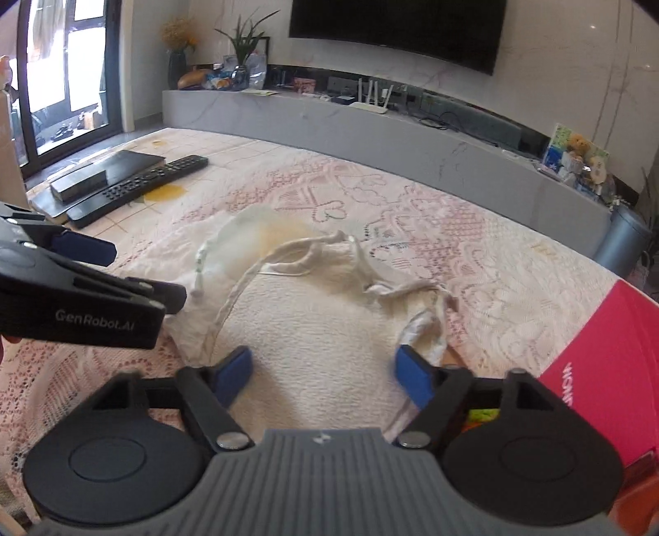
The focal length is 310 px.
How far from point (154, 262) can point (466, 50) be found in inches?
65.58

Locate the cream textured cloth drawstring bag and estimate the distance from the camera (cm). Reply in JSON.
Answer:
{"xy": [330, 326], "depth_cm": 16.5}

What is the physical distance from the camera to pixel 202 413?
65 millimetres

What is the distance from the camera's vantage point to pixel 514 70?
44.05 inches

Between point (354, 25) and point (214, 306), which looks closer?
point (214, 306)

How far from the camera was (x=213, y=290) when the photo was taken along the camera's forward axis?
0.194 metres

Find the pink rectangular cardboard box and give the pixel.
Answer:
[610, 371]

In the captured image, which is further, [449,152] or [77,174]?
[449,152]

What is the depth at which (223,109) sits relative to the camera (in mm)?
1713

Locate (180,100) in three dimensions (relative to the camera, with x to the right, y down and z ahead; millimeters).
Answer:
(-1050, -1276, 1790)

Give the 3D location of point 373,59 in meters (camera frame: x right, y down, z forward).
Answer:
(0.272, -1.236, 1.424)

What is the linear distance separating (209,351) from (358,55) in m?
1.846

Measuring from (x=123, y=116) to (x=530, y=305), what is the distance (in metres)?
2.683

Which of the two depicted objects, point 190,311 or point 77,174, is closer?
point 190,311

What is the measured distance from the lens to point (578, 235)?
1.229m

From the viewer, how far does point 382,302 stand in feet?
0.540

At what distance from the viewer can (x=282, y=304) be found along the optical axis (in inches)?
6.68

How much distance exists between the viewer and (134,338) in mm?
110

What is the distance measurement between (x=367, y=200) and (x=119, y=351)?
0.312 meters
